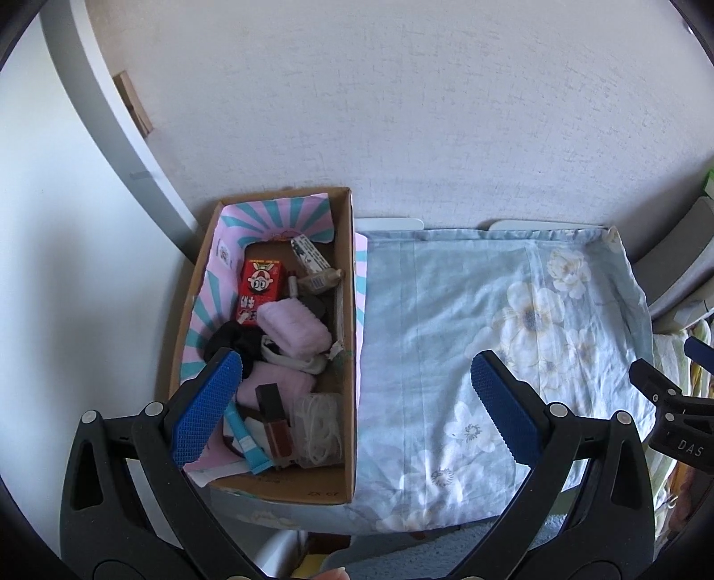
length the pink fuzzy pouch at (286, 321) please 0.077 metres
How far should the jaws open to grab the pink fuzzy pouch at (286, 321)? 0.051 metres
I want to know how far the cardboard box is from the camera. 0.192 metres
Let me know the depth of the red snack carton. 0.322 metres
